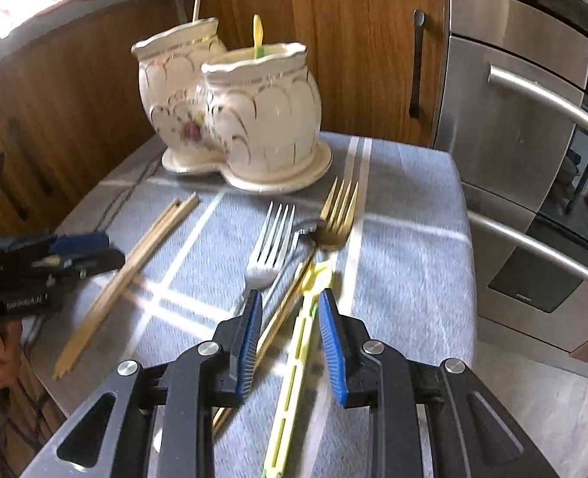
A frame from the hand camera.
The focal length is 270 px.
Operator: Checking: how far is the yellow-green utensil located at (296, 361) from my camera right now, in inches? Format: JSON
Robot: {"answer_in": 5.3}
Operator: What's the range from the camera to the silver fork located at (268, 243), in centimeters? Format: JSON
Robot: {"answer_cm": 19.2}
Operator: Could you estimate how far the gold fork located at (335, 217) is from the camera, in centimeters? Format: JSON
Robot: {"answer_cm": 20.4}
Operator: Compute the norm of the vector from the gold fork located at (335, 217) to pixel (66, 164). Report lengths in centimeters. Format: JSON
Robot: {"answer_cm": 43.5}
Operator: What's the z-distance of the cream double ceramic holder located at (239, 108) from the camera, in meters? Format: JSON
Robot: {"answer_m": 0.158}
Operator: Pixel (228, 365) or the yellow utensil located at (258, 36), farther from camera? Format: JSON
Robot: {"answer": "yellow utensil located at (258, 36)"}
